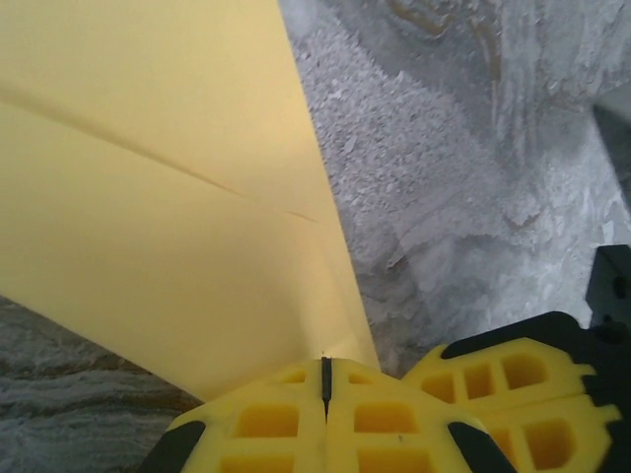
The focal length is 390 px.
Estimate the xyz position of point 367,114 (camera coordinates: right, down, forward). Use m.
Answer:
(0.013, -0.034, 0.107)

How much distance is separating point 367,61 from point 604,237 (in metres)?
0.27

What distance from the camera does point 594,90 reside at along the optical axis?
233mm

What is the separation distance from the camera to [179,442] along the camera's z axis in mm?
58

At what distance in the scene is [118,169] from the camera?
0.07 meters

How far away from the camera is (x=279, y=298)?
0.300ft

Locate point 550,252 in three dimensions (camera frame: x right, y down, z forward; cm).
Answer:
(12.8, 0.9, 21.3)

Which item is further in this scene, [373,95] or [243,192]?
[373,95]

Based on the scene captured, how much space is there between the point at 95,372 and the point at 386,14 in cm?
11.2

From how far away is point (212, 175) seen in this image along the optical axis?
0.08 meters

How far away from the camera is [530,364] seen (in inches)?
4.03

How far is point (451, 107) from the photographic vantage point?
0.13 meters

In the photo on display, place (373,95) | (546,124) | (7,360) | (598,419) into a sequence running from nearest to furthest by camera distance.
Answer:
(7,360)
(598,419)
(373,95)
(546,124)

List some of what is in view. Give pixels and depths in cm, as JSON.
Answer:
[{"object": "paper", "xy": [169, 218], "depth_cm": 7.3}]

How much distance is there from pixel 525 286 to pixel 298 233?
151 millimetres

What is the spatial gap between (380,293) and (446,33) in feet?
0.29

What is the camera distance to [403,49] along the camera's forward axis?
114 mm

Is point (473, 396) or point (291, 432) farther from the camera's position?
point (473, 396)
